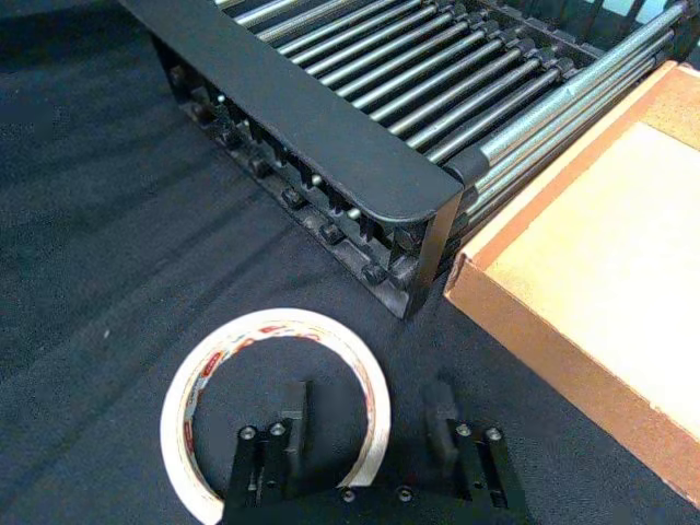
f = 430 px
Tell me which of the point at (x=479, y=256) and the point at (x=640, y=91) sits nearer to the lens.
That's the point at (x=479, y=256).
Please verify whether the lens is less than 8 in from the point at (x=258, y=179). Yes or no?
no
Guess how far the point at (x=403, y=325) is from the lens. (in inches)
About 8.1 in.
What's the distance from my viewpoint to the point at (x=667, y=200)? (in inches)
Estimated at 9.6 in.
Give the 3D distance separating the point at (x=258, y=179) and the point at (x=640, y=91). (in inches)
I get 8.7 in.
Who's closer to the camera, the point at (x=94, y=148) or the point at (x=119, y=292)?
The point at (x=119, y=292) is nearer.
